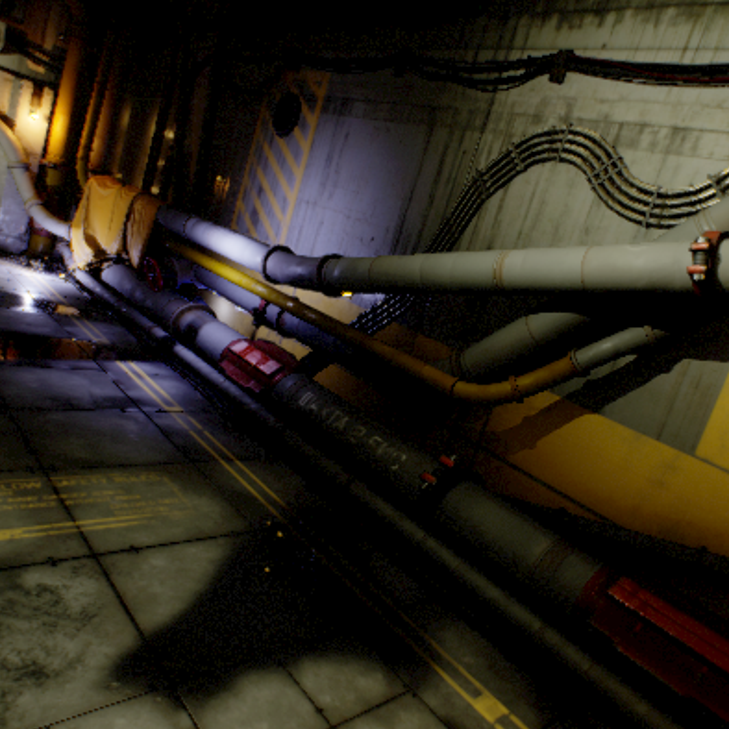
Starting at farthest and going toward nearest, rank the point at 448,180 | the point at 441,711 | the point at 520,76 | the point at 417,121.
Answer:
the point at 417,121 → the point at 448,180 → the point at 520,76 → the point at 441,711

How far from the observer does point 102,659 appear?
3.97 meters

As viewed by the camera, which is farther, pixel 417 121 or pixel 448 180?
pixel 417 121

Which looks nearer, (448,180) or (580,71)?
(580,71)

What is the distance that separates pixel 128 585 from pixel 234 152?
1039 cm

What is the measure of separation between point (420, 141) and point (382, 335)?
3005 millimetres

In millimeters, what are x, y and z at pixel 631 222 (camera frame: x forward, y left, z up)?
(6393, -3025, 1596)

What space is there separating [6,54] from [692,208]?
15.5 meters

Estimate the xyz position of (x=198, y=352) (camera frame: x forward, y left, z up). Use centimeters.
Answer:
(1080, 287, 22)

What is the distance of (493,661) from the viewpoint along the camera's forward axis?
16.2 feet

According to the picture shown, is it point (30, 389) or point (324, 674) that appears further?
point (30, 389)

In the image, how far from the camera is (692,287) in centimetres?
482

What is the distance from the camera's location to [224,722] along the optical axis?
372cm

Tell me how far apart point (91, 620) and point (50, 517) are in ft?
4.53

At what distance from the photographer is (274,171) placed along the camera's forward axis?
1177 cm

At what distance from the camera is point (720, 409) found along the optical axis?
557 centimetres

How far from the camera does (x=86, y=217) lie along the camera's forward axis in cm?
1463

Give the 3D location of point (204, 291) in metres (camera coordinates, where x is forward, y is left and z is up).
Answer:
(13.43, 3.45, 1.62)

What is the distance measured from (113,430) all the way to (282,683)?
4199 mm

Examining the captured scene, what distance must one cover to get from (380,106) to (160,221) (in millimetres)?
5391

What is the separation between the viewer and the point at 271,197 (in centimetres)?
1179

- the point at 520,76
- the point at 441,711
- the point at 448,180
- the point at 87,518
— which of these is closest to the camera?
the point at 441,711

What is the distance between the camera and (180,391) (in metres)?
9.26
